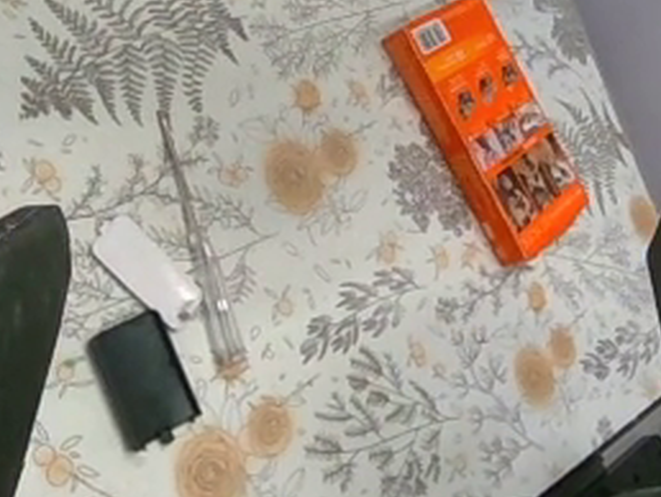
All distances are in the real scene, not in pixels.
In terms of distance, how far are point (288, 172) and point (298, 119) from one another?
0.037 m

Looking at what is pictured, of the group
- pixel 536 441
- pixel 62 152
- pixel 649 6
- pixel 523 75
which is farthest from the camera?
pixel 649 6

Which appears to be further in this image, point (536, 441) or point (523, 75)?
point (523, 75)

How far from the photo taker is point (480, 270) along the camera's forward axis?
2.186 feet

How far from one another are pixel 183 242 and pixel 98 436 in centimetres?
10.6

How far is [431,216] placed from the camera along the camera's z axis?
64.9 centimetres

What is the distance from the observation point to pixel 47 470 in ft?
1.468

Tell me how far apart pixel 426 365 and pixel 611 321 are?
0.667 feet

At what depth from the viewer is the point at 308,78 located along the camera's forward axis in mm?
609

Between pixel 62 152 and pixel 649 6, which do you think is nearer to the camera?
pixel 62 152

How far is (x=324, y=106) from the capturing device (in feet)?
2.004

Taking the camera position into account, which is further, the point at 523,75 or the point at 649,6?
the point at 649,6

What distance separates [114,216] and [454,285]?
0.791 feet

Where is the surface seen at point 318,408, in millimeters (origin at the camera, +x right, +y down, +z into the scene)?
(-5, 83, 552)

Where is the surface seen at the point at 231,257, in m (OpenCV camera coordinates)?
(-0.051, 0.003, 0.538)

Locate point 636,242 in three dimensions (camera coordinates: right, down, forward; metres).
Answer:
(0.246, -0.006, 0.804)

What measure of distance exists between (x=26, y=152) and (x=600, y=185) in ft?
1.562

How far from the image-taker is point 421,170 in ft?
2.147

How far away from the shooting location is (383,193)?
62.5 cm

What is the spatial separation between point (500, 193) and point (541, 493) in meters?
0.191

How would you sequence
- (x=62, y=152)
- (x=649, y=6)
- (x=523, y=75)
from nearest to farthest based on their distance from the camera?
(x=62, y=152), (x=523, y=75), (x=649, y=6)

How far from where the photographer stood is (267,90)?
0.583 metres

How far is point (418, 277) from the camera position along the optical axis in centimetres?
62.7
